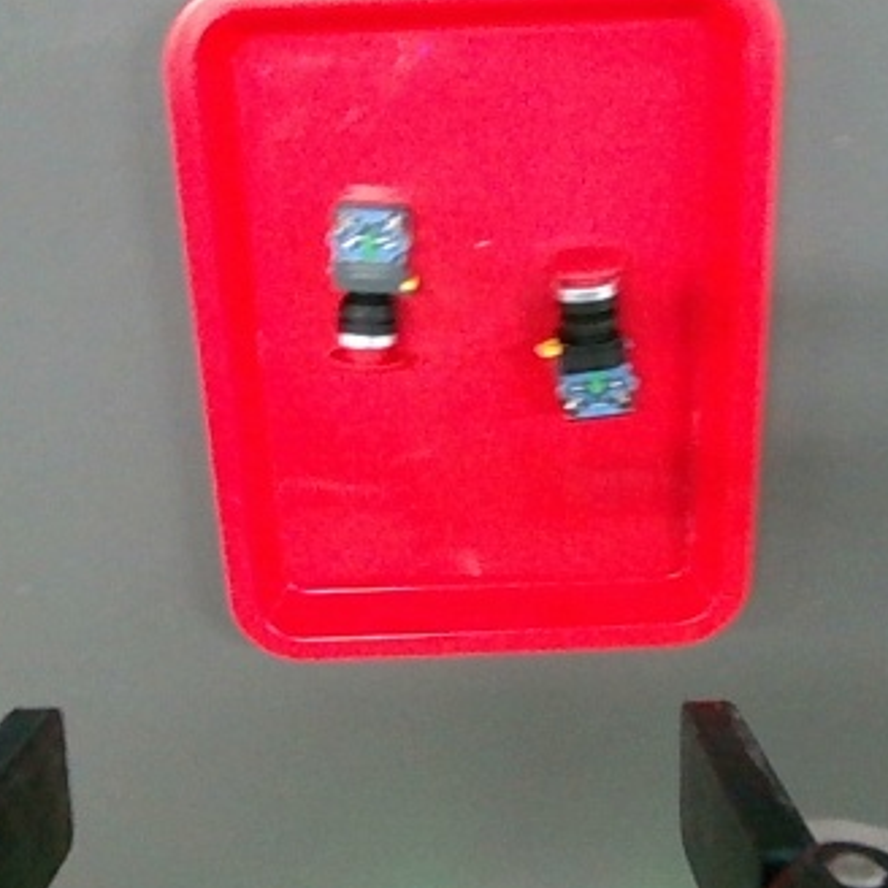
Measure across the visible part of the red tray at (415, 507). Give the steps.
Actual span ≈ 26.9 cm
Opposite edges: (195, 319), (766, 301)
Apparent span = √((766 − 195)² + (319 − 301)²) = 571 px
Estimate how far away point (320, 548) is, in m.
0.557
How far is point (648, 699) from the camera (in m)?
0.588
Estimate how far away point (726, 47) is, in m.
0.461
